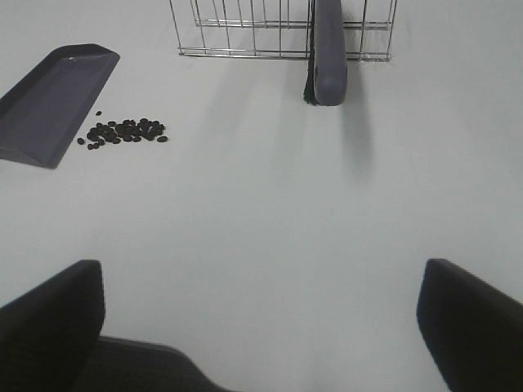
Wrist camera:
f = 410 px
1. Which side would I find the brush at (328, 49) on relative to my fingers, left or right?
right
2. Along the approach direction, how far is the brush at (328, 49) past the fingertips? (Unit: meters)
around 0.267 m
